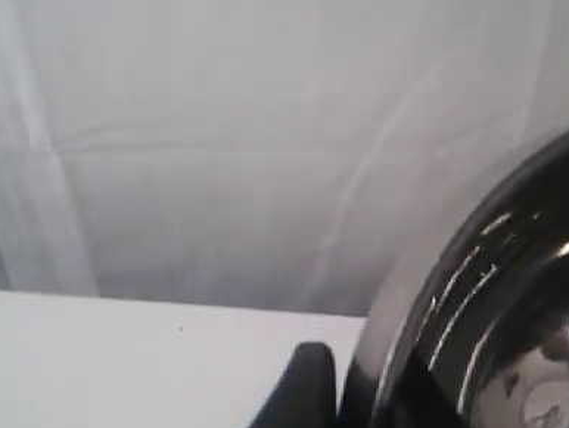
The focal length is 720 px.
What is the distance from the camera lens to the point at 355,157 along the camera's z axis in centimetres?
43.3

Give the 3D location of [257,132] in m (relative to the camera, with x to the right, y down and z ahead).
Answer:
(-0.016, -0.048, 0.427)

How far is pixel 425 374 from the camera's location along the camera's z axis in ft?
0.33

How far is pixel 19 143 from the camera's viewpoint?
451mm

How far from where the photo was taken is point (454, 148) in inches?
16.62

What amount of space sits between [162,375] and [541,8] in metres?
0.28

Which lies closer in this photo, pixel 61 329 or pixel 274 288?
pixel 61 329

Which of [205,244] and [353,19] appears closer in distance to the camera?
[353,19]

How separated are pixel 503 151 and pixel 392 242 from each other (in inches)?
3.86

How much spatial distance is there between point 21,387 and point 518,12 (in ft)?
1.06

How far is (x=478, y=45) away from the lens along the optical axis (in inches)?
14.78

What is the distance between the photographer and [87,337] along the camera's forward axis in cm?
42.2

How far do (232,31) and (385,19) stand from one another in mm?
81

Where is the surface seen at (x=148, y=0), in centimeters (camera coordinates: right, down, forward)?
(-6.9, -10.9, 37.8)

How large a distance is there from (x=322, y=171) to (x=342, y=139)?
0.03 metres

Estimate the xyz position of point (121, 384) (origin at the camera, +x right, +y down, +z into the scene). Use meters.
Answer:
(-0.086, 0.091, 0.399)

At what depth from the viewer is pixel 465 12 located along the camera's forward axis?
36.4 cm

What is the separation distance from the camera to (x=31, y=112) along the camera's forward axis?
0.43m

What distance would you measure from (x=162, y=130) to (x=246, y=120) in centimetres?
5.1

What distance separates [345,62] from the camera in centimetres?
39.0

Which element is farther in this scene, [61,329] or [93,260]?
[93,260]
